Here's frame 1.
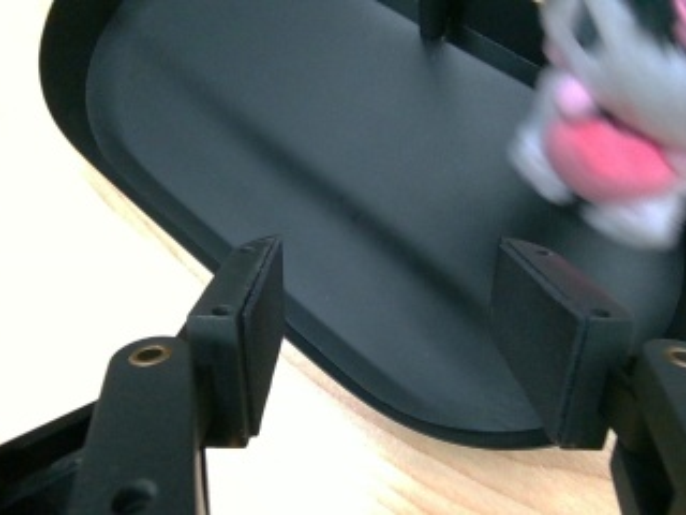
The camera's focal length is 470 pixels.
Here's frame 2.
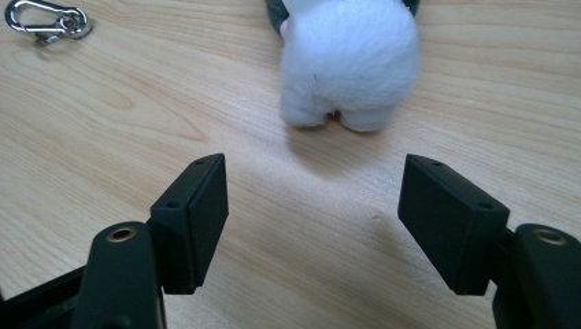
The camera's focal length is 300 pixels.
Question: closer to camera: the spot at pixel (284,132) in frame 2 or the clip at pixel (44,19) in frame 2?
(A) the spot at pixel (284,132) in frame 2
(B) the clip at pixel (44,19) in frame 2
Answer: A

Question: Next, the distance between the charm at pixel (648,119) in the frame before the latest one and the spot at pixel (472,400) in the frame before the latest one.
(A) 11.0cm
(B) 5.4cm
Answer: A

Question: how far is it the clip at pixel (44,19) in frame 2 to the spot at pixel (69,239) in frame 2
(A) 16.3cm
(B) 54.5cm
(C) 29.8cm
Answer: A

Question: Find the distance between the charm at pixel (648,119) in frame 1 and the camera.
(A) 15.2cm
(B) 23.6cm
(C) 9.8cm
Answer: C

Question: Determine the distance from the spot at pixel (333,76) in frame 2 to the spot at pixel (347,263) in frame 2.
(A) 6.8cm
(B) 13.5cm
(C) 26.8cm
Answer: A

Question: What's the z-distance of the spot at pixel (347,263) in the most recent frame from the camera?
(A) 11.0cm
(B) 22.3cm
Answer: A

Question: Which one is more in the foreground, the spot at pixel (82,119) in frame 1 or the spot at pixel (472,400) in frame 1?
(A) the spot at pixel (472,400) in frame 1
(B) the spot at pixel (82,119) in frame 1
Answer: A

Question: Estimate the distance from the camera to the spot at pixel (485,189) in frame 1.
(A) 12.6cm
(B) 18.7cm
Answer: B

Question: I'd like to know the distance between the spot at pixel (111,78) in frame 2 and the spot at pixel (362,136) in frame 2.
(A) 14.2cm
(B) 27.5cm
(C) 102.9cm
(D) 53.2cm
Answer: A

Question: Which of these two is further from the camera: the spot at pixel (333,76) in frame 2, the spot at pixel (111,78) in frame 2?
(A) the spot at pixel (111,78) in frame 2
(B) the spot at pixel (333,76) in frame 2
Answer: A

